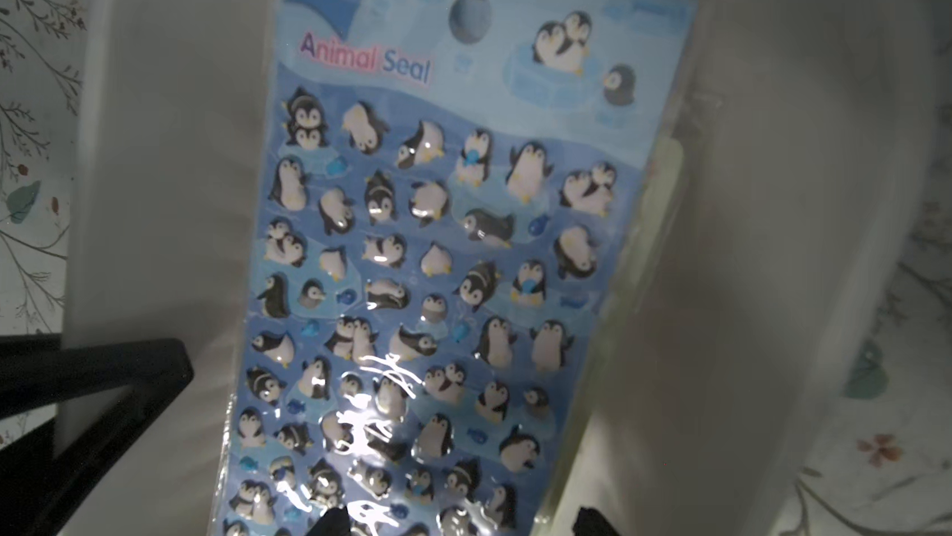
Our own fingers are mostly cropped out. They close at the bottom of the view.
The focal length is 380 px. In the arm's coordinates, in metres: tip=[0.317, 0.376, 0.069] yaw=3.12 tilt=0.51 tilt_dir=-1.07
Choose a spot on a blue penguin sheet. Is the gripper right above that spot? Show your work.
Blue penguin sheet: pixel (465, 112)
Going straight down, the gripper lands at: (473, 518)
Error right in the picture ≈ 0.000 m
Error up in the picture ≈ 0.095 m
Picture right, in the arm's axes = (cos(yaw), sin(yaw)) = (cos(3.12), sin(3.12)) = (-1.000, 0.022)
Picture up, in the arm's axes = (-sin(yaw), cos(yaw)) = (-0.022, -1.000)
Move = error right * picture right + error up * picture up = 0.000 * (-1.000, 0.022) + 0.095 * (-0.022, -1.000) = (-0.002, -0.095) m
Target = tip + move = (0.317, 0.376) + (-0.002, -0.095) = (0.315, 0.281) m
Length of the move = sqrt((-0.002)^2 + (-0.095)^2) = 0.095 m
Lined up (within 0.02 m)? 0.095 >= 0.02, so no
